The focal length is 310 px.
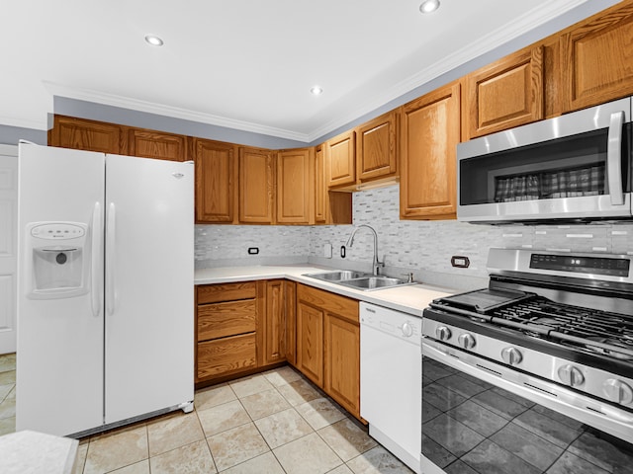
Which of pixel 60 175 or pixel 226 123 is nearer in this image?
pixel 60 175

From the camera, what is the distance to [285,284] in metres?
2.83

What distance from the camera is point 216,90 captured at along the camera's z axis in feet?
8.44

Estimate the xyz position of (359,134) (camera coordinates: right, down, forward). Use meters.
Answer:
(0.34, -0.81, 2.48)

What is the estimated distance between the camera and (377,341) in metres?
1.81

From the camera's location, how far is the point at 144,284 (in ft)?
6.78

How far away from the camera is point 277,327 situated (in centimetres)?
281

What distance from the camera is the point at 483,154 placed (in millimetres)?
1552

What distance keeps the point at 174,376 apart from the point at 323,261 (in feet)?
5.91

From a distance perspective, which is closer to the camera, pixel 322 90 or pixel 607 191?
pixel 607 191

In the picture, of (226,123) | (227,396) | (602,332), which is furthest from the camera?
(226,123)

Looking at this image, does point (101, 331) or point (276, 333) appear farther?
point (276, 333)

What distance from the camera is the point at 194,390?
2447mm

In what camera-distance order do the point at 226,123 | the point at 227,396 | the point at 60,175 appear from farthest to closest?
the point at 226,123 → the point at 227,396 → the point at 60,175

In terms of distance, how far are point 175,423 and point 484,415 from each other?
1.90 meters

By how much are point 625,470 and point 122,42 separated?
3014mm

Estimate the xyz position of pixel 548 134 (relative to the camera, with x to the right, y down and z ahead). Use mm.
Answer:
(977, -431, 1320)

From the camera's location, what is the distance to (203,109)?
292 centimetres

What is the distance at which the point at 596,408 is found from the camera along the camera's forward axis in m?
0.96

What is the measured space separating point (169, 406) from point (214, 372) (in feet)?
1.41

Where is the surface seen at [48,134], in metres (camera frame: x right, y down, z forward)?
(-2.05, -0.78, 2.40)

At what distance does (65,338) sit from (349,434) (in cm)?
181

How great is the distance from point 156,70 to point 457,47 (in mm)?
2059
